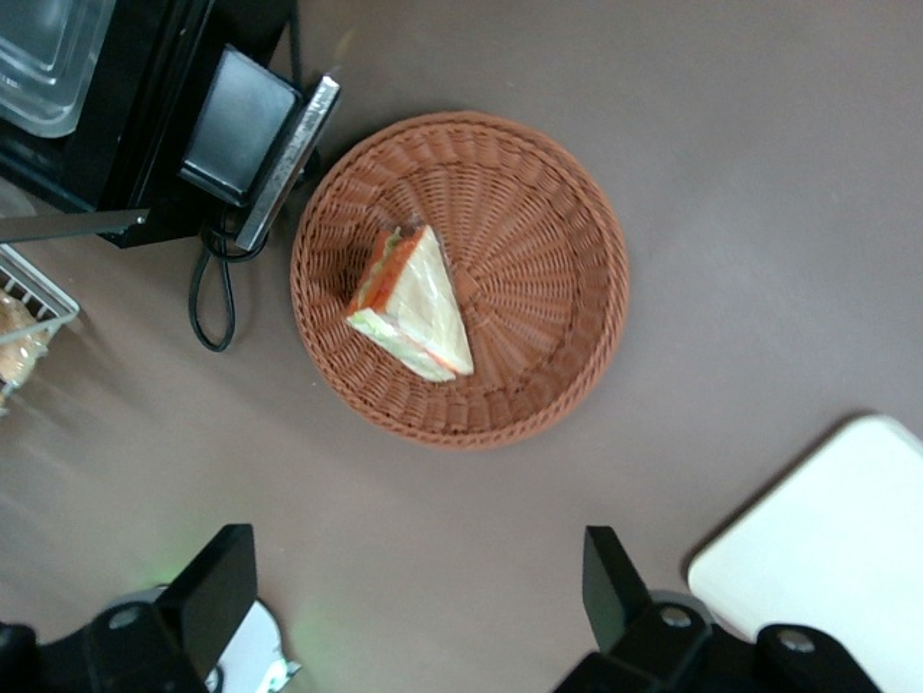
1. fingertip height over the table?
About 39.1cm
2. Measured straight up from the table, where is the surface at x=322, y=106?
About 8.0cm
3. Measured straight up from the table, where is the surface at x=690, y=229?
About 0.0cm
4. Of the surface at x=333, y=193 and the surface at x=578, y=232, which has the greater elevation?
The surface at x=333, y=193
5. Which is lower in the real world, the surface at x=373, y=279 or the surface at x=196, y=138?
The surface at x=196, y=138
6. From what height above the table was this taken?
About 53.0cm
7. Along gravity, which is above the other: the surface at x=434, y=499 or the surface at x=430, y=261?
The surface at x=430, y=261
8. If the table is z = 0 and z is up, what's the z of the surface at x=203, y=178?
About 6.1cm
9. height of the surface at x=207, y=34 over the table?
About 10.7cm
